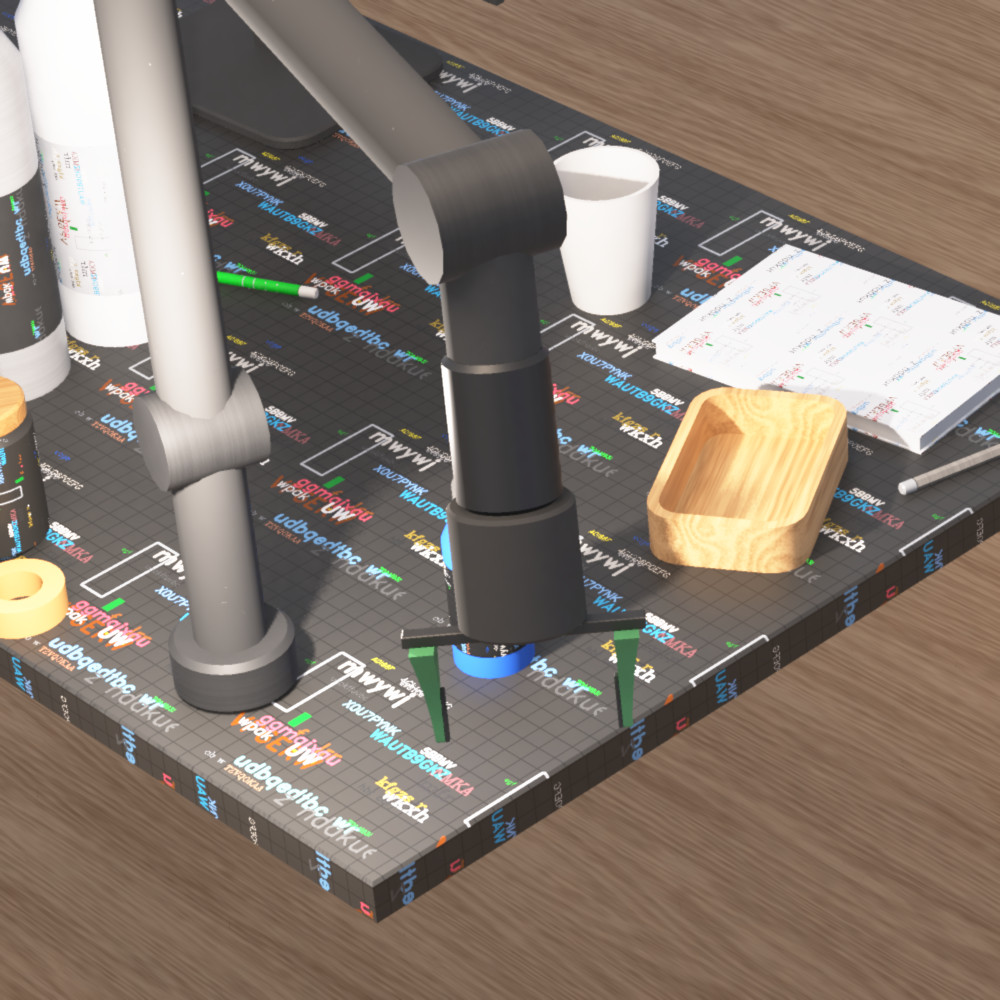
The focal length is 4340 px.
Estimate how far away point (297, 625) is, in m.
2.65
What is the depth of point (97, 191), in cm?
287.7
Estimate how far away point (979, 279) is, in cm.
458.4
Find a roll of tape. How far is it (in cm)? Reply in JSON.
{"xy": [34, 607], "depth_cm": 265.7}
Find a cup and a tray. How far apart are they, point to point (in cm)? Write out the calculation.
Cup: at (609, 227), depth ≈ 287.7 cm
Tray: at (748, 480), depth ≈ 273.7 cm
Offset in the image plane ≈ 18.8 cm
Depth offset = 287.7 - 273.7 = 14.0 cm
Distance = √(offset in the image plane² + depth offset²) = √(18.8² + 14.0²) = 23.4 cm
